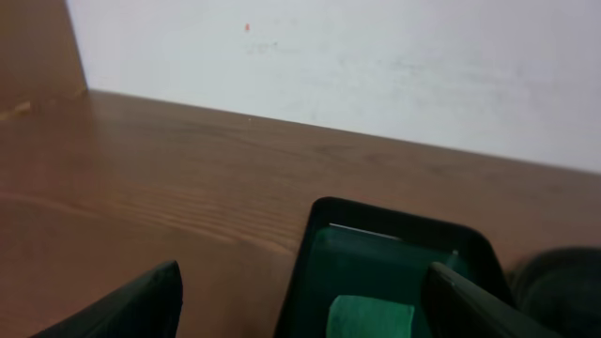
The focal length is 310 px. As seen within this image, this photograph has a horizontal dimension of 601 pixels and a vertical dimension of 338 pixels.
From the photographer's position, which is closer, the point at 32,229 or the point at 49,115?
the point at 32,229

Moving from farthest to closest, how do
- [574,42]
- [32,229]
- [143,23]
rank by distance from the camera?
[143,23] > [574,42] > [32,229]

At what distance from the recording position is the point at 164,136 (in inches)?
19.99

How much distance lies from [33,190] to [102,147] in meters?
0.116

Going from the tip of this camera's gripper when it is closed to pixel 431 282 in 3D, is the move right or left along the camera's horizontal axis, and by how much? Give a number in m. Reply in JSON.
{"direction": "right", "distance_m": 0.039}

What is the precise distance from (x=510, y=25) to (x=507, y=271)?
1.245 feet

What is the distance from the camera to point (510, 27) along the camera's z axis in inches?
18.65

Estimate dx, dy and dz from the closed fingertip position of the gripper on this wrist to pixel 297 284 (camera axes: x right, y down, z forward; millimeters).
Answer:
(-4, 70, 181)

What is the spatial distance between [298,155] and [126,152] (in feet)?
0.855

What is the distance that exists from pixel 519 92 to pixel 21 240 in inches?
28.12

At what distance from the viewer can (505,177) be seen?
20.24 inches

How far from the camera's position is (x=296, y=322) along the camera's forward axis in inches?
9.89

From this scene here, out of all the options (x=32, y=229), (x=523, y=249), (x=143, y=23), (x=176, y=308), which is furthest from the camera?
(x=143, y=23)

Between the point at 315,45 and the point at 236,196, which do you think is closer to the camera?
the point at 236,196

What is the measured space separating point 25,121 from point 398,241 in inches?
24.05

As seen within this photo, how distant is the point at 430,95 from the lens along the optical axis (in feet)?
1.767

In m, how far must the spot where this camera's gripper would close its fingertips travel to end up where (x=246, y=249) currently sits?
0.235

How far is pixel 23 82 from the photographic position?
0.523m

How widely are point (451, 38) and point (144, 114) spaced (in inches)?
21.97

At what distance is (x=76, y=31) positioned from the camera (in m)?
0.590

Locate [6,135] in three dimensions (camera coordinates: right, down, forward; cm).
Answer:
(-44.9, -5.1, 45.7)

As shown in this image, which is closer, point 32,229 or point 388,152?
point 32,229

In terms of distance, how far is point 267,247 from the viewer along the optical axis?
0.323 meters

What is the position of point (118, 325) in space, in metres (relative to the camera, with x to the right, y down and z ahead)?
(-0.039, 0.033, 0.064)

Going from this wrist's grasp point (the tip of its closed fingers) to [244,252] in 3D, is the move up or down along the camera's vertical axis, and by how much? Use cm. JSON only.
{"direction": "down", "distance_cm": 5.1}

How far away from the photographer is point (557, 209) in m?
0.446

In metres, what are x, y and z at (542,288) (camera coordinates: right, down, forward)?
(0.245, 0.122, 0.308)
